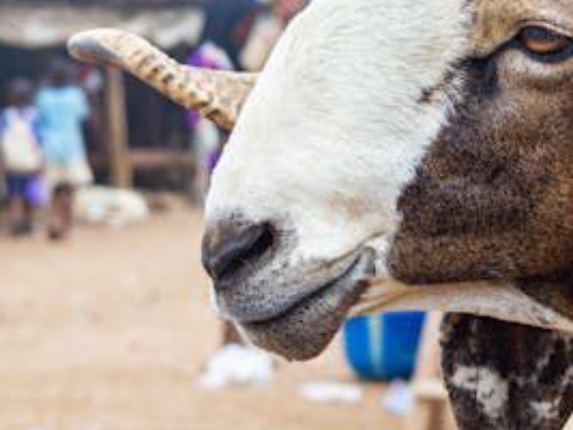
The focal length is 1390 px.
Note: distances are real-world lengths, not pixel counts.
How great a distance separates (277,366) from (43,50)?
14.2 m

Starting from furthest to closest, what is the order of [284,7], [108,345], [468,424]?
[108,345]
[284,7]
[468,424]

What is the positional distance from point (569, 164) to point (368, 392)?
5663 mm

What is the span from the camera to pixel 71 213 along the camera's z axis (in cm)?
1708

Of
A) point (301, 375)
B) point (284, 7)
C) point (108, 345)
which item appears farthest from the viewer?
point (108, 345)

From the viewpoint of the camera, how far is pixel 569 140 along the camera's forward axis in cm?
167

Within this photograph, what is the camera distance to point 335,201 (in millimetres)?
1619

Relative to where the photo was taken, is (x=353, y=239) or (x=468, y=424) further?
(x=468, y=424)

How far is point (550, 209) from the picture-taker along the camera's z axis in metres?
1.69

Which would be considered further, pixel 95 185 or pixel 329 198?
pixel 95 185

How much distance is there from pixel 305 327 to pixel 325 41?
344 mm

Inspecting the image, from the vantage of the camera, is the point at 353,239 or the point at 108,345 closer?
the point at 353,239

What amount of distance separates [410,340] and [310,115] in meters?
5.51

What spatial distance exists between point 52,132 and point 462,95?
1392 centimetres

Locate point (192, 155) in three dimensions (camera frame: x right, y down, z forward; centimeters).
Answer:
(-145, -92, 2173)

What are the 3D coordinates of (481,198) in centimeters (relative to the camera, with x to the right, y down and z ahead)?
(23, -2, 166)

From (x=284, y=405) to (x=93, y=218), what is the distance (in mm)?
11766

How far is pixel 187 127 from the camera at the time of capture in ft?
74.6

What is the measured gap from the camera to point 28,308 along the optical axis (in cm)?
1095

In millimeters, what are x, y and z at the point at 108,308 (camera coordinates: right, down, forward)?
(-1361, 715, 10910)

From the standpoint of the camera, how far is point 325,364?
315 inches

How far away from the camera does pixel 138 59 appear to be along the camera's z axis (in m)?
2.08

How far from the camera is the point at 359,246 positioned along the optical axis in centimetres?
164
